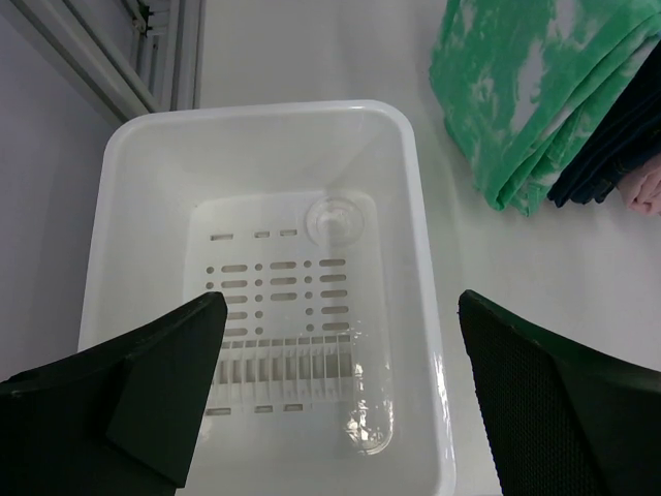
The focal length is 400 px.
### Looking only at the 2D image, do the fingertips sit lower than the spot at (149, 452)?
No.

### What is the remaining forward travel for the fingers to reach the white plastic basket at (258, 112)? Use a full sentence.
The forward offset of the white plastic basket at (258, 112) from the gripper's fingertips along the tool axis is 24.9 centimeters.

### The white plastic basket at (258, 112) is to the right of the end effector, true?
No

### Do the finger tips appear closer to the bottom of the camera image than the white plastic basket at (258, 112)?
Yes.

